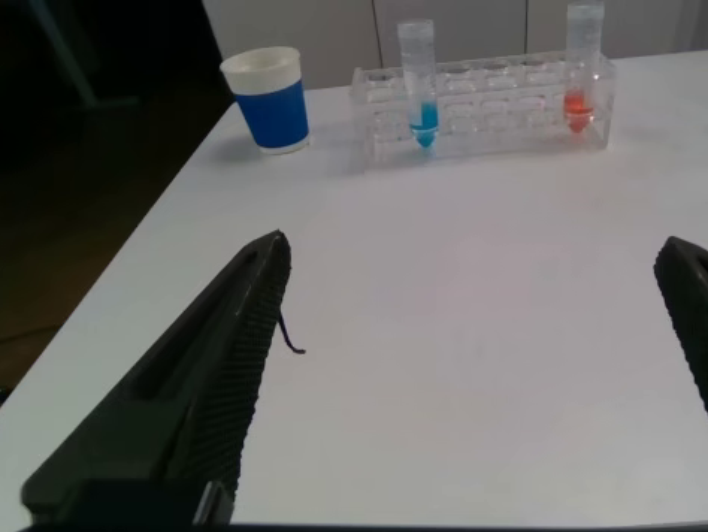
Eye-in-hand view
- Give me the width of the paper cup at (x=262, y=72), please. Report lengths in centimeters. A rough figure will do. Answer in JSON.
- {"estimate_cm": 6}
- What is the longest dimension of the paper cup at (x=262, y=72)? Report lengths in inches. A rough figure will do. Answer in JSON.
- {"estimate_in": 4}
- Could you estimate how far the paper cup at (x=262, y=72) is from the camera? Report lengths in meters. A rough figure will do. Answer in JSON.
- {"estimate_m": 0.45}
